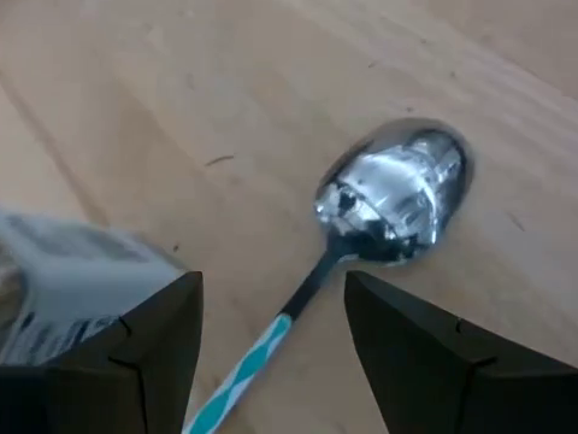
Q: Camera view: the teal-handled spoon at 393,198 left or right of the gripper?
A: Right, as far as I can tell.
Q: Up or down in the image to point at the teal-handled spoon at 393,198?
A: Up, in the camera frame.
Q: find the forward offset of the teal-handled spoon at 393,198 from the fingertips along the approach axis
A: Approximately 1.1 cm.
